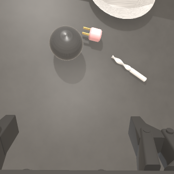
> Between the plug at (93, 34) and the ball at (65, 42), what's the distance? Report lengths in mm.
~81 mm
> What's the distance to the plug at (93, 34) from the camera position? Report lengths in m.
~0.334 m
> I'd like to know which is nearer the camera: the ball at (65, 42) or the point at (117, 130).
the ball at (65, 42)
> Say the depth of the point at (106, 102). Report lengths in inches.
~13.3 in
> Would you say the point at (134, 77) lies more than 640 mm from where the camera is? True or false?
false
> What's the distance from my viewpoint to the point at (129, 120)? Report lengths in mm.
~336 mm
